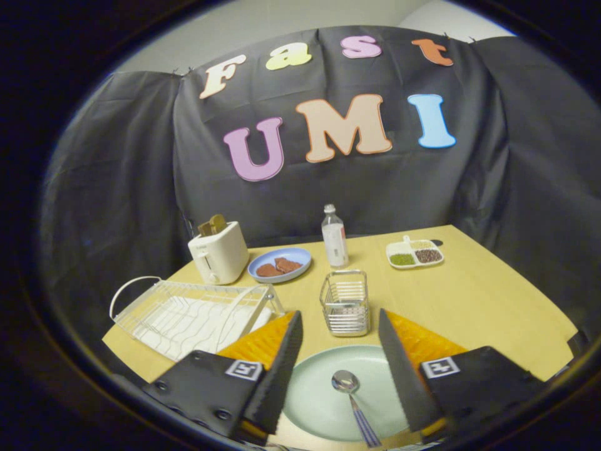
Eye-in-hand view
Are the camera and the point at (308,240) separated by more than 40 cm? yes
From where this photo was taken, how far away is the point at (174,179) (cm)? about 97.7 cm
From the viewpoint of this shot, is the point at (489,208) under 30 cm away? no
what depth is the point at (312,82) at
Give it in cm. about 70.7 cm
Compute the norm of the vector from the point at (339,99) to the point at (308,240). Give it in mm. about 736 mm
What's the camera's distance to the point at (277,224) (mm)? about 937 mm
